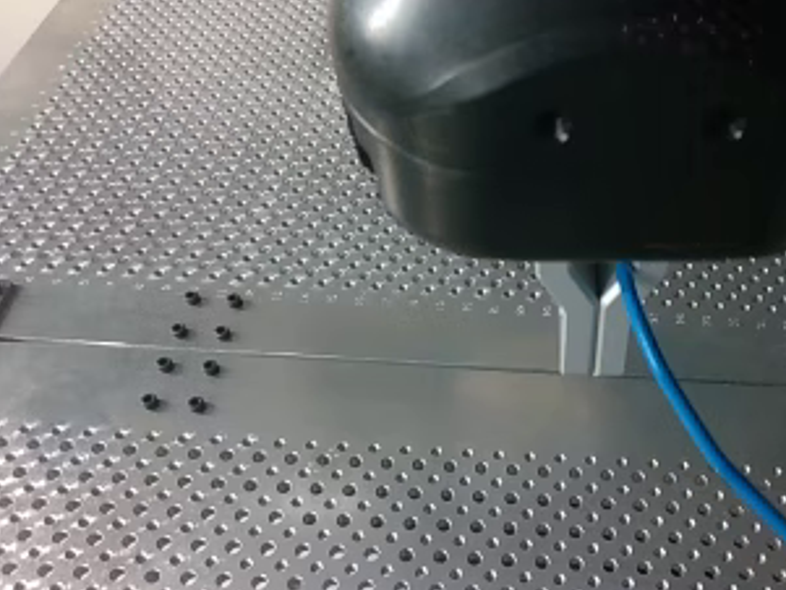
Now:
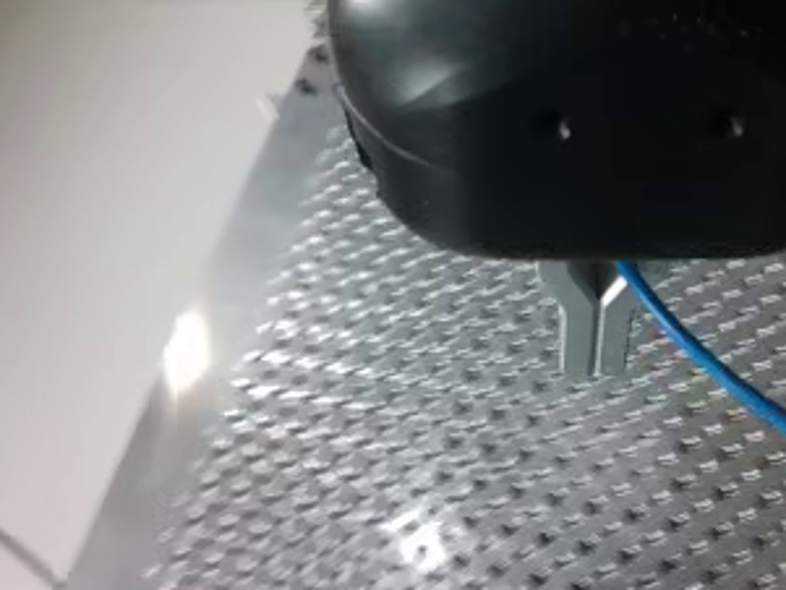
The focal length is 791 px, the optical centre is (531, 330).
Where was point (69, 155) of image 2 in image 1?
out of view
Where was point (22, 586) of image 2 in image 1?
out of view
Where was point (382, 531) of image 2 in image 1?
out of view
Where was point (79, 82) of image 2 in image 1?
out of view
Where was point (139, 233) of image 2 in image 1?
out of view
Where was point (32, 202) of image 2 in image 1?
out of view
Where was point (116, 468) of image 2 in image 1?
out of view
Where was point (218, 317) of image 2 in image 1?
out of view
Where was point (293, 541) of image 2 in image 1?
out of view
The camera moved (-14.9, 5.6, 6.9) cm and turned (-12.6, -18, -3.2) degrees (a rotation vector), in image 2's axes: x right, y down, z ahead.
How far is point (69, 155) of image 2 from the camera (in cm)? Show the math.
Same point in image 1: out of view, so can't triangulate
Depth ≈ 58.3 cm
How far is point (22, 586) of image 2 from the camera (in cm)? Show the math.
Same point in image 1: out of view, so can't triangulate
Depth ≈ 43.0 cm
